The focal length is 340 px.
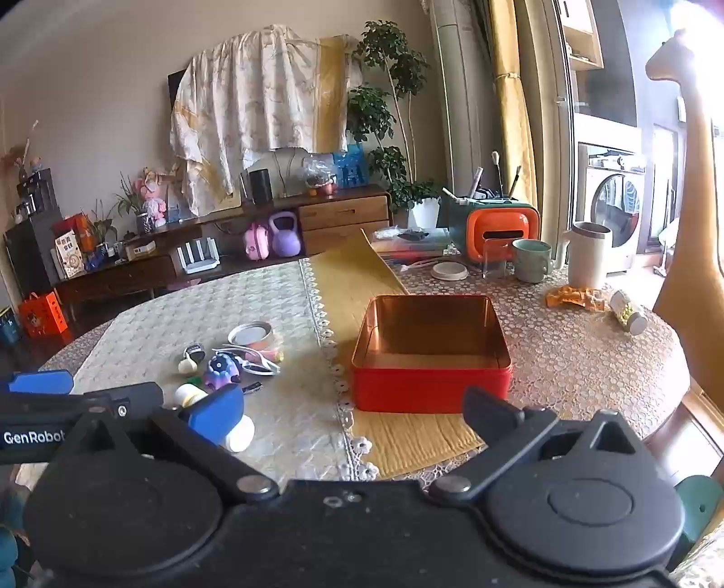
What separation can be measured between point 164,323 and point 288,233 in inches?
53.01

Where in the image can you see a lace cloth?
(588,362)

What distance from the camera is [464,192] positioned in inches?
72.88

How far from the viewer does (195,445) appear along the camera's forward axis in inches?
2.65

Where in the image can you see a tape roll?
[251,335]

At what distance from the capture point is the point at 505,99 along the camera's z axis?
136.8cm

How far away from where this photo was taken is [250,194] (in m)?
2.057

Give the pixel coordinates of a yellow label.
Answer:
[192, 395]

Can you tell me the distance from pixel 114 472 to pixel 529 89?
6.619ft

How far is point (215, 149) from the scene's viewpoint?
1818 mm

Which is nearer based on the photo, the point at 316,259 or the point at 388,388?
the point at 388,388

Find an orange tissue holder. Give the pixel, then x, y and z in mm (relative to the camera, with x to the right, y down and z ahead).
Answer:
(498, 231), at (318, -173, 691)

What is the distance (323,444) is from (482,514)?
331mm

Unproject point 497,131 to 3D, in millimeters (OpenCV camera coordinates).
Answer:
(802, -1004, 1598)

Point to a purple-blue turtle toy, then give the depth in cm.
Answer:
[222, 369], 43.3 cm

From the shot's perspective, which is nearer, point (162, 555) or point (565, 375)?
point (162, 555)

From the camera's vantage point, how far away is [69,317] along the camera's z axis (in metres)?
1.954

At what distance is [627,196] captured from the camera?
1.603m

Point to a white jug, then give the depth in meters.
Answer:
(586,253), 0.538 meters

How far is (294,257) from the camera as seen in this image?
1.973 m

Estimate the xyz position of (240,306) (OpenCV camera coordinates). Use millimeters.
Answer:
(-248, -5, 699)

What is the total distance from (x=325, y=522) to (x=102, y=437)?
2.62 inches

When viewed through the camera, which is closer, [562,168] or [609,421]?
[609,421]
